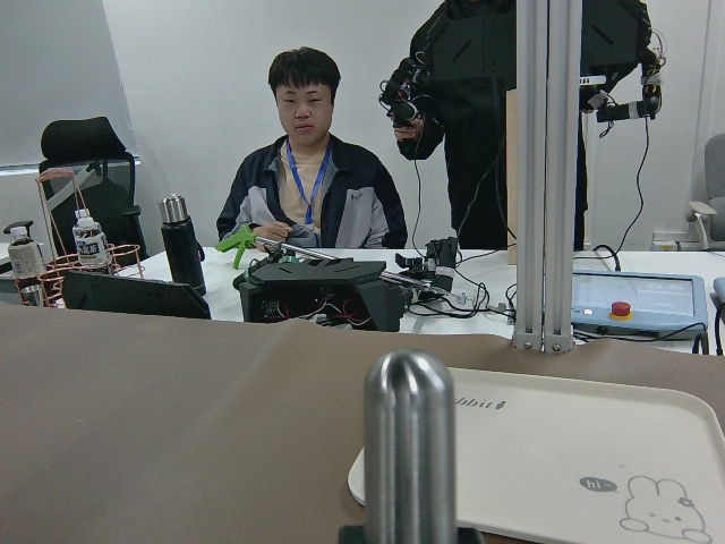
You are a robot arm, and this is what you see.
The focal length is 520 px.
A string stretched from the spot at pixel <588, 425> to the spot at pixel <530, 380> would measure 8 centimeters.
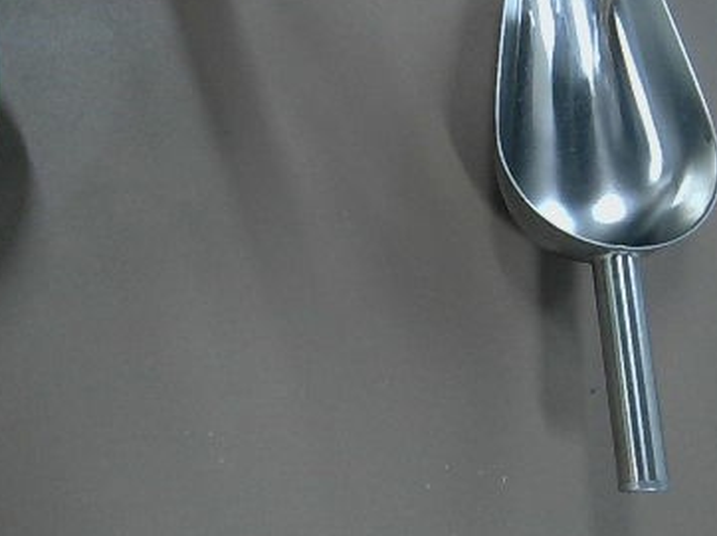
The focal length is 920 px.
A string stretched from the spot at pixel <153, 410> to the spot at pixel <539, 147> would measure 20 centimeters.
